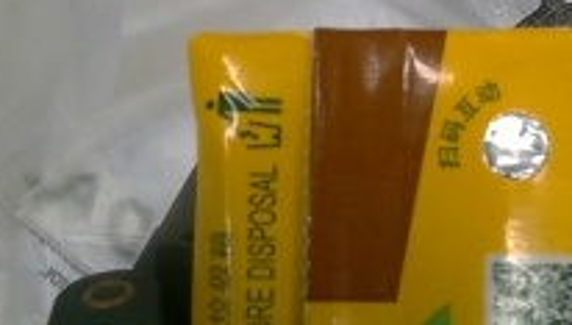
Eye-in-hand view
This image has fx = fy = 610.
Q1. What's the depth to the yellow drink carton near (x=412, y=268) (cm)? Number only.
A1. 6.4

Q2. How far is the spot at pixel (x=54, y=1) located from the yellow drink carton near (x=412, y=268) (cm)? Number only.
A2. 12.1

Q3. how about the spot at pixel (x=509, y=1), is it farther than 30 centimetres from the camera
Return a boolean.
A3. false

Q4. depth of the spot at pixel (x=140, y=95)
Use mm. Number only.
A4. 162

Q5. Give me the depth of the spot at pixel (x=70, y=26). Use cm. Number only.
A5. 15.6

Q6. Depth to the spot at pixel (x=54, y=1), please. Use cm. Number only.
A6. 15.0

